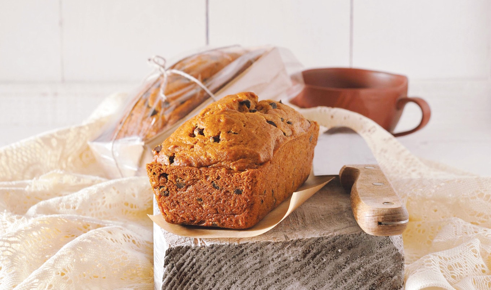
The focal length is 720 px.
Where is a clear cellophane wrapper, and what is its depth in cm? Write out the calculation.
Location: (186, 100)
Opposite edges: (93, 152), (283, 48)
Size in the image = √((283 − 93)² + (152 − 48)²) = 217 px
True size ≈ 20.4 cm
Distance from the camera = focal length × true size / size in the image = 720 × 20.4 / 217 = 67.7 cm
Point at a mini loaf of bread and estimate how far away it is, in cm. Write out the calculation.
Location: (232, 162)
Opposite edges: (155, 197), (317, 125)
Size in the image = √((317 − 155)² + (197 − 125)²) = 177 px
True size ≈ 11.9 cm
Distance from the camera = focal length × true size / size in the image = 720 × 11.9 / 177 = 48.4 cm
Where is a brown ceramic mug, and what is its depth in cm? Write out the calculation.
Location: (361, 94)
Opposite edges: (305, 82), (430, 111)
Size in the image = √((430 − 305)² + (111 − 82)²) = 128 px
True size ≈ 13.7 cm
Distance from the camera = focal length × true size / size in the image = 720 × 13.7 / 128 = 77.1 cm
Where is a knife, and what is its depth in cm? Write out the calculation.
Location: (361, 181)
Opposite edges: (326, 132), (398, 234)
Size in the image = √((398 − 326)² + (234 − 132)²) = 125 px
True size ≈ 8.9 cm
Distance from the camera = focal length × true size / size in the image = 720 × 8.9 / 125 = 51.3 cm
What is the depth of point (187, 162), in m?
0.478
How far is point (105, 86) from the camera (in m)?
0.987
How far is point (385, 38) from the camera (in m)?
0.972
